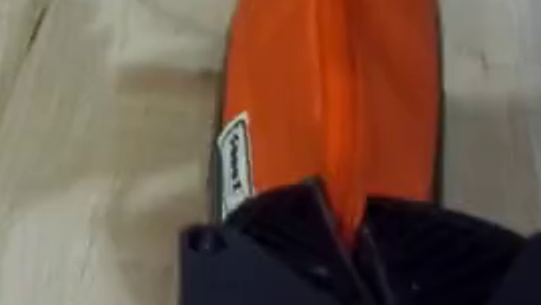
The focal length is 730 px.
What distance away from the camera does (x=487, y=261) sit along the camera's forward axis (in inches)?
5.88

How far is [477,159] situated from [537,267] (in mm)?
188

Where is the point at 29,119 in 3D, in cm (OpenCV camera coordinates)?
(-10.3, -1.4, 30.2)

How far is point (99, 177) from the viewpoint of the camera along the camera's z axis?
0.292 metres

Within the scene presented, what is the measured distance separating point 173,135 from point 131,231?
0.157 ft

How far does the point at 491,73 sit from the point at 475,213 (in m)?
0.075

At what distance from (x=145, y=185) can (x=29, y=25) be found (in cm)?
10.1

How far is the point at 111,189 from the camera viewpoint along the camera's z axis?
11.44 inches

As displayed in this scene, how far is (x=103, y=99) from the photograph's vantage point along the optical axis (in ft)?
1.024

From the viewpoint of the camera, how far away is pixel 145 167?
298mm

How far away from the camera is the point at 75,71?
318 mm

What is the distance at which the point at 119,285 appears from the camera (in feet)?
0.889

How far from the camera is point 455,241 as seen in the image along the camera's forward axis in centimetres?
15.7

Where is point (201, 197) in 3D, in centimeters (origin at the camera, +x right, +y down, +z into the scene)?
(-2.8, 1.8, 29.5)

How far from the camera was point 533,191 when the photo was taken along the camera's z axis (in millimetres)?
318

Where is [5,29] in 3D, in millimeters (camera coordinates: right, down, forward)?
(-123, -57, 325)
